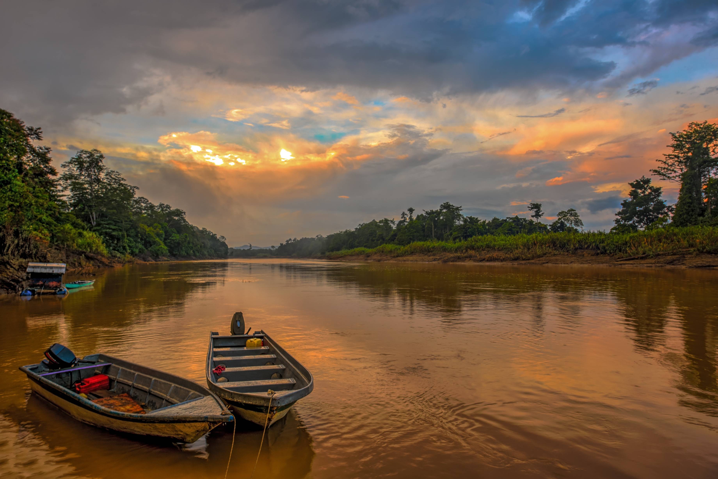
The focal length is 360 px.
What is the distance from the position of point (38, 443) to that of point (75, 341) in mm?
6583

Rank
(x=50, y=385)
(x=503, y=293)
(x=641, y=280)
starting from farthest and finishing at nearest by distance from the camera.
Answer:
(x=641, y=280) → (x=503, y=293) → (x=50, y=385)

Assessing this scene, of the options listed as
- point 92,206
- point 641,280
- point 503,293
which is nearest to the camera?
point 503,293

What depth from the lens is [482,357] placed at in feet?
29.1

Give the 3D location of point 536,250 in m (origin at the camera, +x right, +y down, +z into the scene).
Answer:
(24.80, 1.57, 50.62)

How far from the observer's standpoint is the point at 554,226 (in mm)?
69125

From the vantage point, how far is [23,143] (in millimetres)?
30562

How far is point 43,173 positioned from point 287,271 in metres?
26.8

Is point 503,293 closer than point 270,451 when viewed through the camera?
No

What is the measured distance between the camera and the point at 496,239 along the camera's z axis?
6066 centimetres

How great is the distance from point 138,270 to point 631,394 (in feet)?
175

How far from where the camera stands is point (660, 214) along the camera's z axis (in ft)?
174

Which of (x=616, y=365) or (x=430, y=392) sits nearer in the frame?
(x=430, y=392)

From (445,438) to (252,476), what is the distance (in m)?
2.65

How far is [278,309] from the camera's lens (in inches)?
656

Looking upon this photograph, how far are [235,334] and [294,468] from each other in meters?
4.94

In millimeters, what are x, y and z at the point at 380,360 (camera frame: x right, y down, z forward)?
(534, 2946, 8805)

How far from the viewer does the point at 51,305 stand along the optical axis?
16.8 metres

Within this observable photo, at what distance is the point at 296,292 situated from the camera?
76.5 feet

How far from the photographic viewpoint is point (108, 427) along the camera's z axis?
5.17 m

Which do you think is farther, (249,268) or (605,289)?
(249,268)

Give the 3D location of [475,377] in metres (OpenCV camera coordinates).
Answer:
(2.42, 2.87, 7.53)

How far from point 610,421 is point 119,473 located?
22.8 feet
